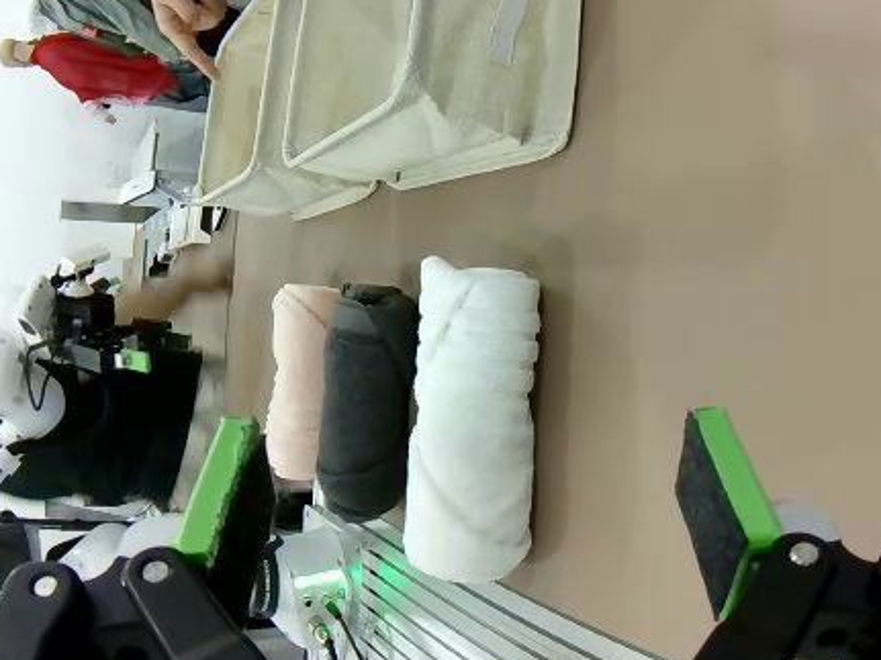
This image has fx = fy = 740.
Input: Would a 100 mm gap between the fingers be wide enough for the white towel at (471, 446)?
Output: Yes.
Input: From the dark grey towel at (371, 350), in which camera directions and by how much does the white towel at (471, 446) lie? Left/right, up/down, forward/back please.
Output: Right by 88 mm, down by 38 mm, back by 155 mm.
